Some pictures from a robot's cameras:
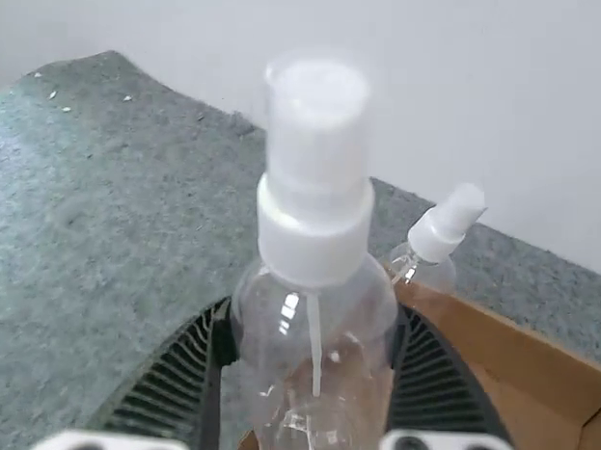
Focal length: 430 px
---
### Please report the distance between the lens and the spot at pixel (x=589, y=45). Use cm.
Approx. 27.1 centimeters.

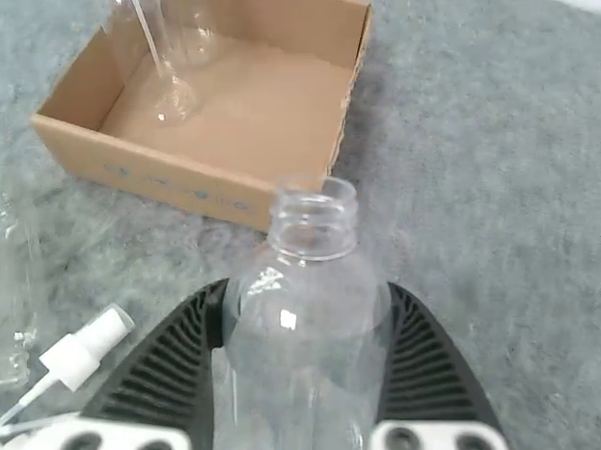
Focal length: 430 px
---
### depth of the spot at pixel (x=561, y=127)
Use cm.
Approx. 32.7 centimeters.

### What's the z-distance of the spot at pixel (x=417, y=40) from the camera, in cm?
Approx. 36.2 centimeters.

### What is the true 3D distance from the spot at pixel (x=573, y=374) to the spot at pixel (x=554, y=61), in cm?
Approx. 25.7 centimeters.

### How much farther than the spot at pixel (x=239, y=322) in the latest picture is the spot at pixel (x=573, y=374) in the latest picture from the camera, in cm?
Approx. 12.3 centimeters.

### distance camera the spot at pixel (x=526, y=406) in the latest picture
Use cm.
Approx. 23.3 centimeters.

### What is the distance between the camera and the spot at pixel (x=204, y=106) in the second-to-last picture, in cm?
Approx. 51.2 centimeters.

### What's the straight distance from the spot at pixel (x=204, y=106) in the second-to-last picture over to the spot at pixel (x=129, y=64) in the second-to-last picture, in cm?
Approx. 14.5 centimeters.

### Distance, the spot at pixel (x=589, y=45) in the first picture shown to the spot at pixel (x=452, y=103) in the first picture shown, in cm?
Approx. 9.8 centimeters.

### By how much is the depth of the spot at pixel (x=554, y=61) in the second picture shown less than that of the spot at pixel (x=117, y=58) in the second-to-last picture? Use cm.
22.2 centimeters.

